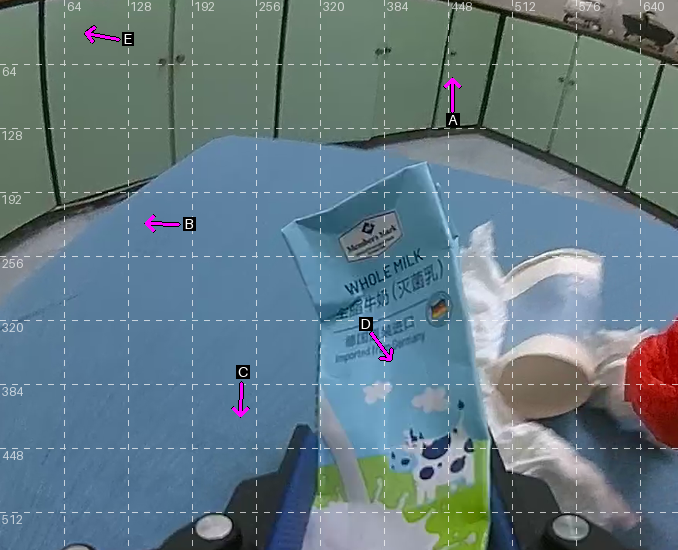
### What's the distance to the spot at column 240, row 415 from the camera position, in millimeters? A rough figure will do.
201

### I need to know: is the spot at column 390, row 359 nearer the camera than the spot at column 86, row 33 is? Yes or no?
yes

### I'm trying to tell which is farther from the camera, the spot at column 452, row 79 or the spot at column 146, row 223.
spot at column 452, row 79

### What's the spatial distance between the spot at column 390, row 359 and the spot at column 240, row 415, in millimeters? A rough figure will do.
114

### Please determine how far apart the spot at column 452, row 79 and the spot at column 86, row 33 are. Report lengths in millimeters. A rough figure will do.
1710

